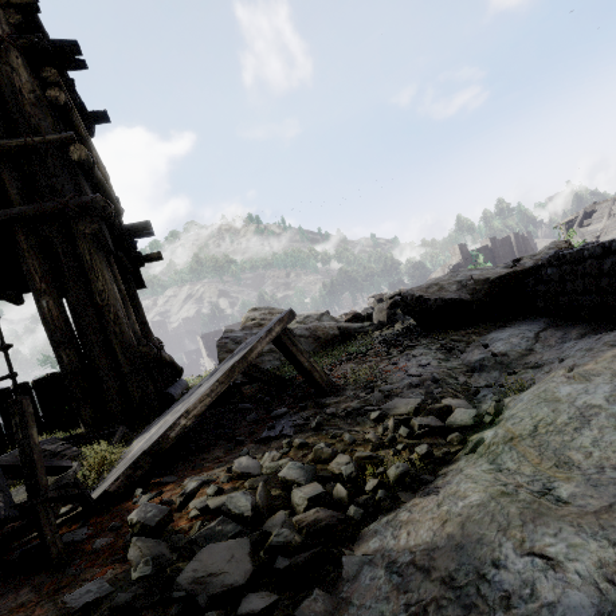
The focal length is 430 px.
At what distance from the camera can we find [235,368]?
3.47 metres

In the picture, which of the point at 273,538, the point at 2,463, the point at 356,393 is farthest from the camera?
the point at 356,393

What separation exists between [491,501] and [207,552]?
44.6 inches

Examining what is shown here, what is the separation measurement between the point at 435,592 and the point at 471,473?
85cm

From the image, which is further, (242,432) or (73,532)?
(242,432)

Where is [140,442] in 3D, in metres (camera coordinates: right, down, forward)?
(-1.27, 1.05, 3.42)

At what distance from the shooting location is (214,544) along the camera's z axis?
169 centimetres

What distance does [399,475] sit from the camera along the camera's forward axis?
2.01 m

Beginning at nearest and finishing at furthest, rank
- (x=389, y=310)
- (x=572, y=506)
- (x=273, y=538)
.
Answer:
(x=572, y=506), (x=273, y=538), (x=389, y=310)

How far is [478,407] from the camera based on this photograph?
325 centimetres

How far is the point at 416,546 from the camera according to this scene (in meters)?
1.55

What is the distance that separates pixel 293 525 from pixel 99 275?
16.2ft

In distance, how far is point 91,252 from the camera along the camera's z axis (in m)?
5.89

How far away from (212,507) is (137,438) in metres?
2.27

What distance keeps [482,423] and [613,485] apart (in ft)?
4.32

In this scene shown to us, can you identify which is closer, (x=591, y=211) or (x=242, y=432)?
(x=242, y=432)

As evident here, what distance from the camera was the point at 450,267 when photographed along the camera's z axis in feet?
136

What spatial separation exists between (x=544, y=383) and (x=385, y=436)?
1217 mm

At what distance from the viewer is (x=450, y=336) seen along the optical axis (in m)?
5.49

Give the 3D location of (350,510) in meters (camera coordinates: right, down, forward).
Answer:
(0.20, 0.89, 1.83)

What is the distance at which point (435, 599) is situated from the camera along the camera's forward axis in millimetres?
1239

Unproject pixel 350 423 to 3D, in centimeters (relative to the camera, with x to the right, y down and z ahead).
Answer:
(34, 89, 320)
